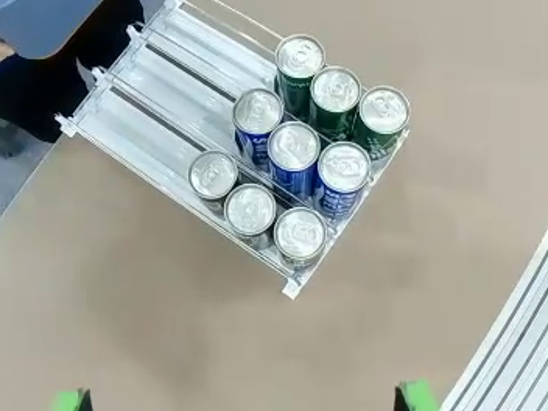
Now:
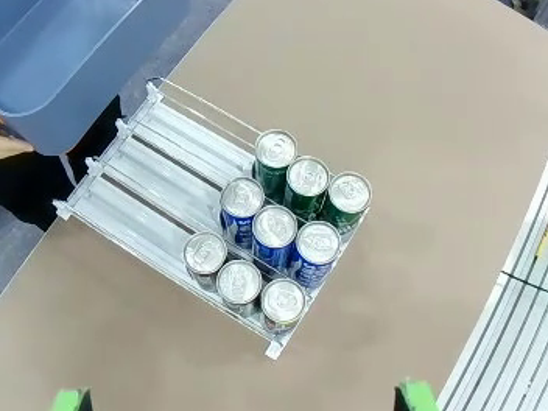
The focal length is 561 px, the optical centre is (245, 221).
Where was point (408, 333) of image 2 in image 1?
[446, 277]
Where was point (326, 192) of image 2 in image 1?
[356, 108]
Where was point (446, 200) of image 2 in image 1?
[496, 127]
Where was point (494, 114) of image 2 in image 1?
out of view
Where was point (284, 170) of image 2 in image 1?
[308, 81]
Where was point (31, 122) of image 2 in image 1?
[8, 19]
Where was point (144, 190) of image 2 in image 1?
[156, 105]
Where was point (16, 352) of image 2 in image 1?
[14, 281]
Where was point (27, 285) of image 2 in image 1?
[28, 208]
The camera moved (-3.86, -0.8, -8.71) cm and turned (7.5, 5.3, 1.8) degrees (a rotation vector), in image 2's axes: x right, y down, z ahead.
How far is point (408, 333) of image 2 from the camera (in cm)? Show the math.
In image 1: (446, 277)
Lens distortion: too large to triangulate
Estimated depth ≈ 73.8 cm
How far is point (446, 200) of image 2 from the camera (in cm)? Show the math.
In image 1: (496, 127)
Lens distortion: too large to triangulate
Estimated depth ≈ 79.9 cm
